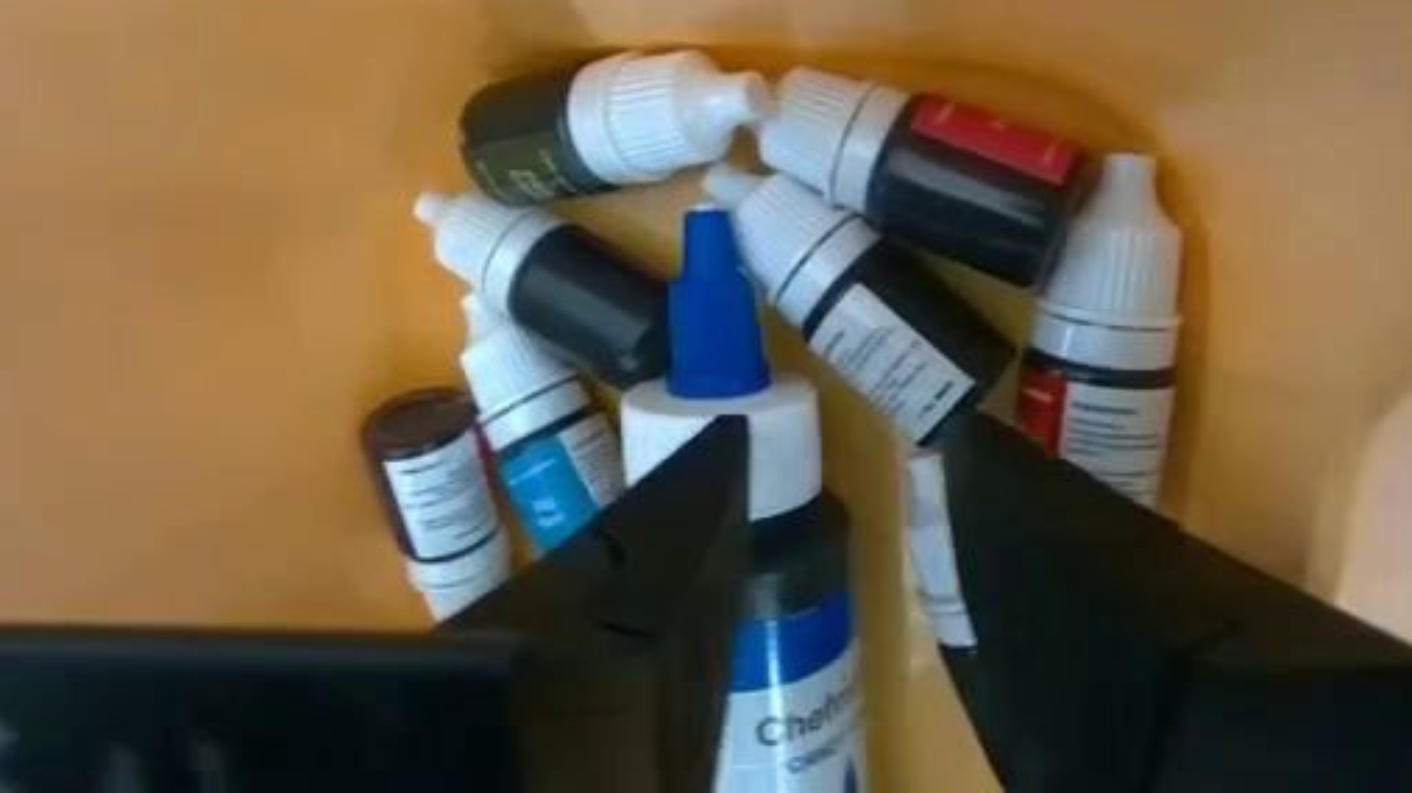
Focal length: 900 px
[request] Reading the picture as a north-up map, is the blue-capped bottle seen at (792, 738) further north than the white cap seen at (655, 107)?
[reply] No.
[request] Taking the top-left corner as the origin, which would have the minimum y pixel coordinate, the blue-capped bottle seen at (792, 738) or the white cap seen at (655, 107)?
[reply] The white cap.
